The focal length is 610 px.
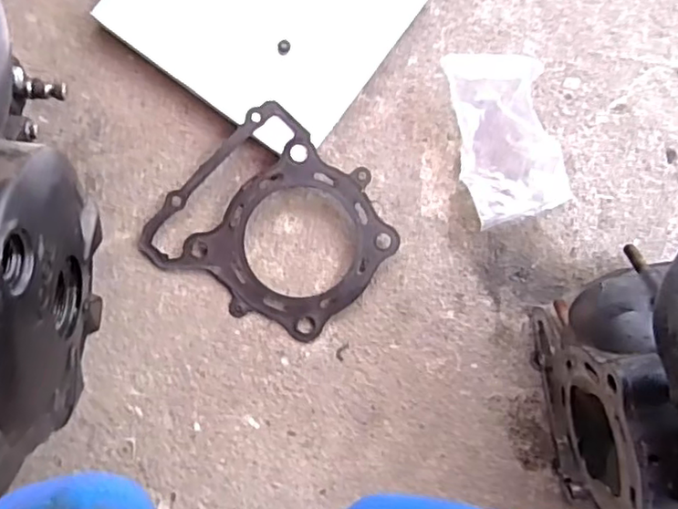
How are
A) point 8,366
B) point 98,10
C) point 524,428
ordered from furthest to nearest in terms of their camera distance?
point 524,428
point 98,10
point 8,366

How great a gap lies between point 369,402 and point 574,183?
0.223 m

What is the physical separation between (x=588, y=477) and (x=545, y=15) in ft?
1.074

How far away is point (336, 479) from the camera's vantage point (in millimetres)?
422

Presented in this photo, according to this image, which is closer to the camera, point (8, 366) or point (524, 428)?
point (8, 366)

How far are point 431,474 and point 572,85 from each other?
12.04 inches

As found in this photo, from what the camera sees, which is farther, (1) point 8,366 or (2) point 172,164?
(2) point 172,164

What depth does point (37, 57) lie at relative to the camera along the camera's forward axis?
16.05 inches

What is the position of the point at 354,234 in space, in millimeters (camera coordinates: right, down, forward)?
(11, -14, 429)

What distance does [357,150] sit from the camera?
43.6 cm

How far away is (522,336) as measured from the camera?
0.445 metres

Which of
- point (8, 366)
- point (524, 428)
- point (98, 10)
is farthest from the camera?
point (524, 428)

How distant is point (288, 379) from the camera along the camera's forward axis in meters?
0.423

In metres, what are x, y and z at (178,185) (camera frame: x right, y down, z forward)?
(-0.109, -0.047, 0.416)

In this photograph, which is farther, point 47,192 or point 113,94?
point 113,94

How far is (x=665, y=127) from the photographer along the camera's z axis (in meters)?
0.456

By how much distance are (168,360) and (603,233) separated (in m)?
0.329

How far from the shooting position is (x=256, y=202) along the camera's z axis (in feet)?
1.368

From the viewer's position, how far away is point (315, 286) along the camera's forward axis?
42.8cm

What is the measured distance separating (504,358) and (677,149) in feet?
0.691

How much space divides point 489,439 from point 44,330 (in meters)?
0.315

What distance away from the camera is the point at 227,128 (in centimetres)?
42.1

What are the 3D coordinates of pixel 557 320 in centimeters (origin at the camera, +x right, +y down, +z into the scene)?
(14.4, 4.4, 39.7)
